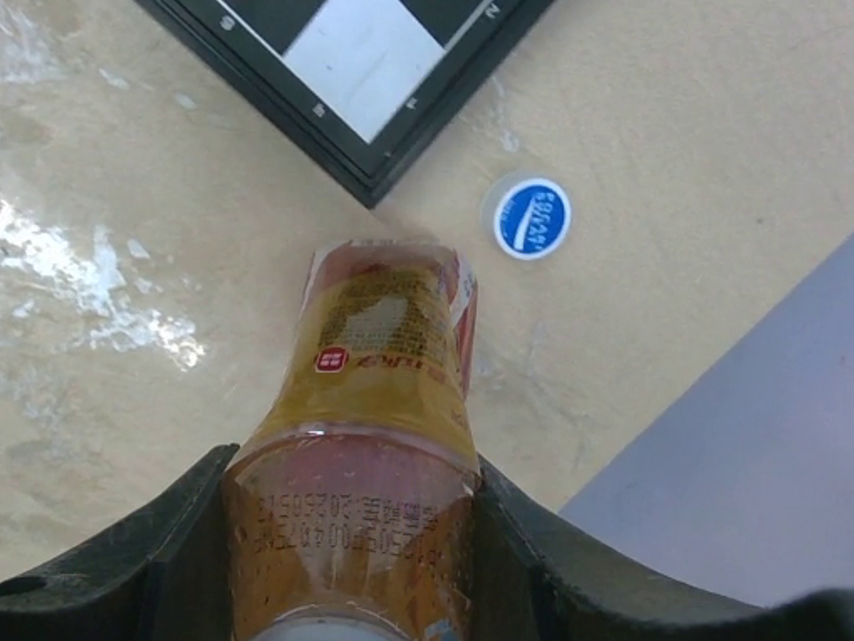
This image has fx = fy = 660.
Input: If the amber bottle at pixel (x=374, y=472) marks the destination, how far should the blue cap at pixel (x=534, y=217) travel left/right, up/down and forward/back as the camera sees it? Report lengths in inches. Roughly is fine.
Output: left 2; down 3; back 5
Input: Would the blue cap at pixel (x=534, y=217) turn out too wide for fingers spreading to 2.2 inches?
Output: no
